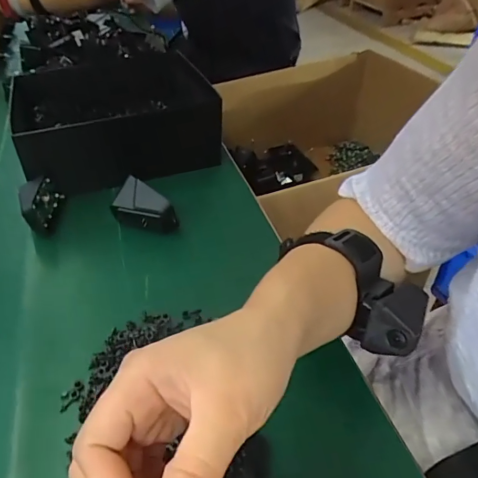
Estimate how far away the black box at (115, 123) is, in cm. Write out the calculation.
Opposite edges: (11, 138), (221, 101)
Physical size ~ 29.4 cm
Size in the image = sqrt((221 - 11)**2 + (138 - 101)**2) = 213 px
Focal length ~ 420 px
Distance from the camera = focal length * physical size / size in the image = 420 * 29.4 / 213 = 58.0 cm
